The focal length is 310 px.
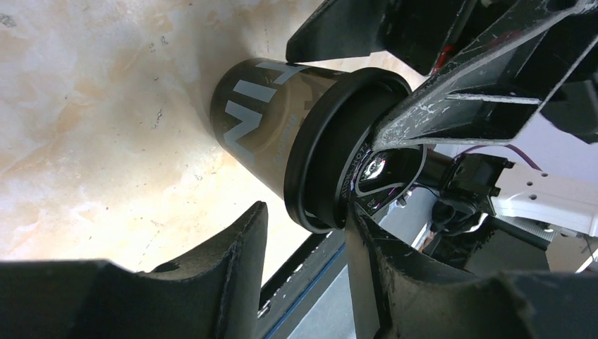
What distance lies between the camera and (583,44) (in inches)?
4.65

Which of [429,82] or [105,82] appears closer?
[429,82]

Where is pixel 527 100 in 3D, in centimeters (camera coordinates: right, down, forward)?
(9.9, -3.1, 13.3)

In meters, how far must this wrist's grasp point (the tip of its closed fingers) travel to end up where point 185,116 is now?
0.092

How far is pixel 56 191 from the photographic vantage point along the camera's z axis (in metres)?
0.144

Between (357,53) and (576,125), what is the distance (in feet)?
0.559

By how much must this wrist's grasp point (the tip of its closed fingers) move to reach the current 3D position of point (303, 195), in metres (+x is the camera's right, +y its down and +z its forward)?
(0.000, -0.008, -0.020)

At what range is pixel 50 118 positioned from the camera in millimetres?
131

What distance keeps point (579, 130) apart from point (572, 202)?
198 mm

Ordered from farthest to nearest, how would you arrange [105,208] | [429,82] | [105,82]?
[105,208], [105,82], [429,82]

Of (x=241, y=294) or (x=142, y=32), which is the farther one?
(x=142, y=32)

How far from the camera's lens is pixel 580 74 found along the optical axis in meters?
0.192

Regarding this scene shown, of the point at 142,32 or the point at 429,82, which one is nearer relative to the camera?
the point at 429,82

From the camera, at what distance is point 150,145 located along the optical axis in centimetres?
17.1

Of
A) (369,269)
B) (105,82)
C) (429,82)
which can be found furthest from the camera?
(105,82)

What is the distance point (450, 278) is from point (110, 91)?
0.522ft

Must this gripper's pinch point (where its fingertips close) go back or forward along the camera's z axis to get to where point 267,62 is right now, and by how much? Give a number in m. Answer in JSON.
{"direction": "forward", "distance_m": 0.028}

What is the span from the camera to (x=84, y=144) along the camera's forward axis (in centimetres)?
14.5

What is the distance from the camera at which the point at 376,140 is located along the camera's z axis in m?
0.122

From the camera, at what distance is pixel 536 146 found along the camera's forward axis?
67.9cm

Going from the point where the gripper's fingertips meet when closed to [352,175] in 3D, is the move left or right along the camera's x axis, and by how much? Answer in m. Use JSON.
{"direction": "right", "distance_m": 0.020}

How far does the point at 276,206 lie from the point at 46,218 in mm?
177

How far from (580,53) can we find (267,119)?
0.431ft

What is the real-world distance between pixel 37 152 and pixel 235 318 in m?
0.121

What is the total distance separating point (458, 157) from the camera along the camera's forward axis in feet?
1.584

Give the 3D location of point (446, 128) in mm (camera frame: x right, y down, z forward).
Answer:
(67, -19, 142)

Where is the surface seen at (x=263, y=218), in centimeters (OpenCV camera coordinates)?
(-1.8, 2.1, 13.2)
